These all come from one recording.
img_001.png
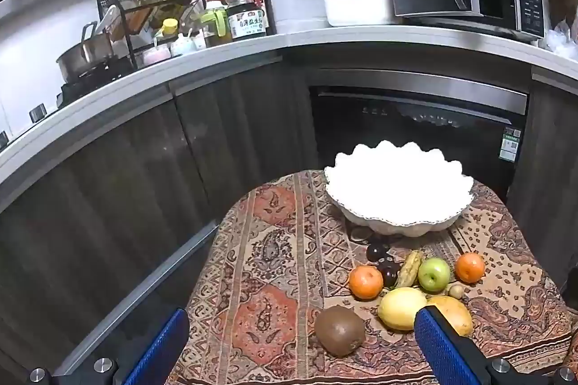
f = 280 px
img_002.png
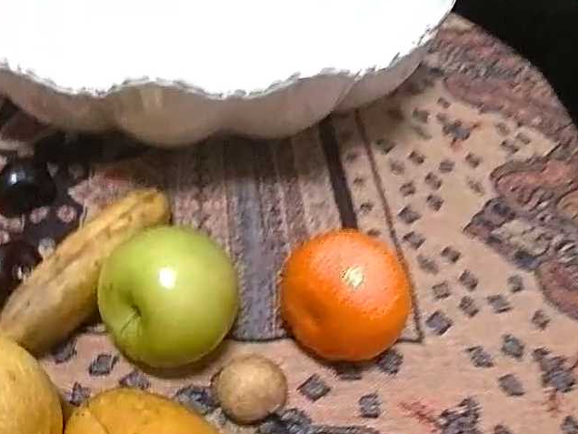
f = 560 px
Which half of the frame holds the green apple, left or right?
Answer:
Left
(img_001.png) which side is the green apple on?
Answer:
Right
